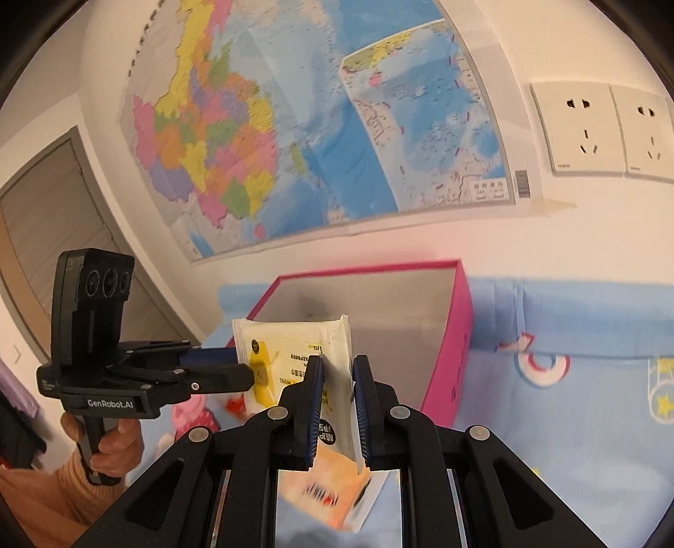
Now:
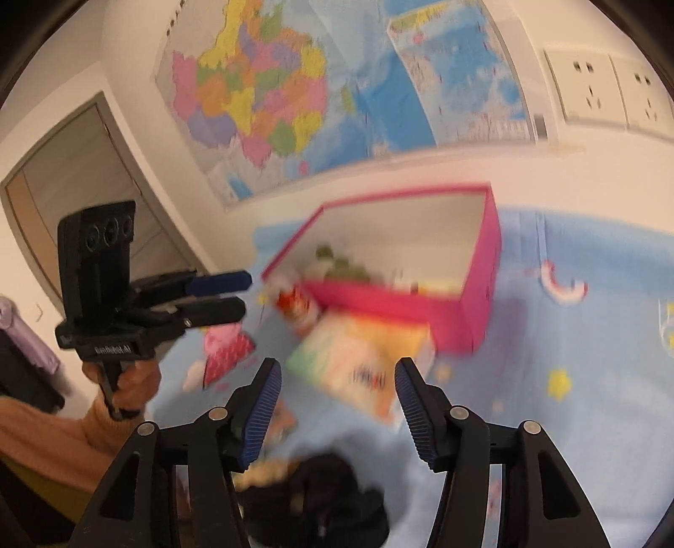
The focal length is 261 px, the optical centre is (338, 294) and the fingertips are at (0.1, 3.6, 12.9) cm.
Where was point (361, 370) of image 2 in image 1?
[313, 488]
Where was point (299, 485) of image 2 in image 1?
out of view
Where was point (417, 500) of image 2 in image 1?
out of view
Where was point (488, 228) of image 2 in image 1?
[458, 307]
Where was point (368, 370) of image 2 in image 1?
[321, 490]
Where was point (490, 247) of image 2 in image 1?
[460, 329]
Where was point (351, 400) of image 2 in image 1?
[306, 510]
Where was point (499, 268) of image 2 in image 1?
[471, 347]
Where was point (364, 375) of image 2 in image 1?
[317, 493]
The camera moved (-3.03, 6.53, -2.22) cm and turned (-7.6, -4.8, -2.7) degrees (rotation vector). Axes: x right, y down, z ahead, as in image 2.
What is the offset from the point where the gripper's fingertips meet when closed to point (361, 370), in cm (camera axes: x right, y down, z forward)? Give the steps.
Same point in image 1: (313, 488)
Lens distortion: too large to triangulate
Estimated depth: about 20.6 cm
Right of the camera: about 1.8 cm
Down from the camera: about 6.2 cm
From the fingertips = (right, down, depth) - fingertips = (1.8, 6.2, 20.6) - (0.1, 3.6, 12.9) = (1.7, 2.6, 7.7) cm
Between the fingers? no
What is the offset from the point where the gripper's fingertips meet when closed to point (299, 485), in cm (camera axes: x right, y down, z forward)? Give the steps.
Same point in image 1: out of view, so can't triangulate
Estimated depth: about 14.2 cm
Right of the camera: about -2.7 cm
Down from the camera: about 13.1 cm
From the fingertips = (right, down, depth) - fingertips = (-2.7, 13.1, 14.2) - (0.1, 3.6, 12.9) = (-2.8, 9.5, 1.3) cm
Between the fingers? no
